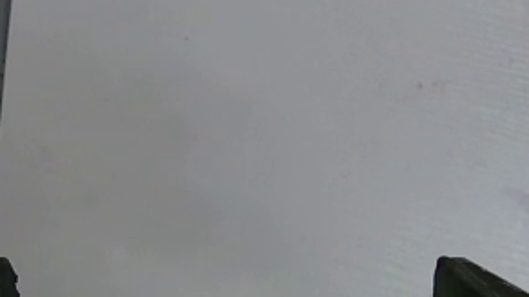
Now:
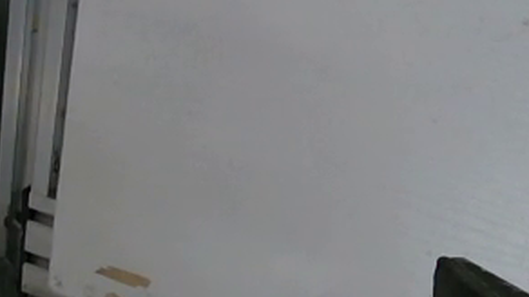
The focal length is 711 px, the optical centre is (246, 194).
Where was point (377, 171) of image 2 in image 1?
[295, 223]
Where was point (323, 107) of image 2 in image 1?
[242, 166]
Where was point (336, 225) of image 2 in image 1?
[259, 275]
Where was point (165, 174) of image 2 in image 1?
[94, 234]
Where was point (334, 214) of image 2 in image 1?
[257, 265]
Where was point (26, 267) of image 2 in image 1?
out of view
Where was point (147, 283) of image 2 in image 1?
out of view
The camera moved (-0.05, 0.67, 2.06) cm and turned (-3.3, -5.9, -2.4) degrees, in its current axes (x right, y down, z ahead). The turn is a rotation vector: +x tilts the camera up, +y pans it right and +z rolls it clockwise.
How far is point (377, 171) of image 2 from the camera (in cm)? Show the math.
In image 1: (295, 223)
Lens distortion: small
With the camera's turn undone = (295, 223) rotated by (3.3, 5.9, 2.4) degrees = (369, 186)
Disparity in y = 186 - 171 = 15 px
Pixels from centre = 186 - 194 = -8 px
Depth = (focal length × move down - pixels from centre × move ahead) / disparity = (711 × 0.67 - (-8) × 2.06) / 15 = (476.37 - (-16.48)) / 15 = 492.85 / 15 = 32.9 cm
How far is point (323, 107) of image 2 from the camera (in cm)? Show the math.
In image 1: (242, 166)
Lens distortion: small
With the camera's turn undone = (242, 166) rotated by (3.3, 5.9, 2.4) degrees = (318, 126)
Disparity in y = 126 - 107 = 19 px
Pixels from centre = 126 - 194 = -68 px
Depth = (focal length × move down - pixels from centre × move ahead) / disparity = (711 × 0.67 - (-68) × 2.06) / 19 = (476.37 - (-140.08)) / 19 = 616.45 / 19 = 32.4 cm
